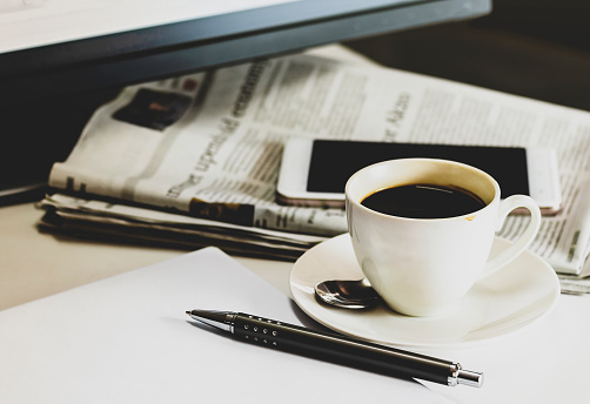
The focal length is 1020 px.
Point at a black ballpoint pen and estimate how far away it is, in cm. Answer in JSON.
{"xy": [337, 348], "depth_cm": 48.1}
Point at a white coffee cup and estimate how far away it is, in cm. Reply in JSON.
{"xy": [430, 243], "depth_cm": 48.9}
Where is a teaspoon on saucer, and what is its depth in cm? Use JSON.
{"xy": [347, 294], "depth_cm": 53.0}
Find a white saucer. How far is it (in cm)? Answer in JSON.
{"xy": [448, 330], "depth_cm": 50.1}
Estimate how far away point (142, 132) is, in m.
0.710
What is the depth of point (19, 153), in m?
0.700
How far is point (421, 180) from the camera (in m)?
0.544
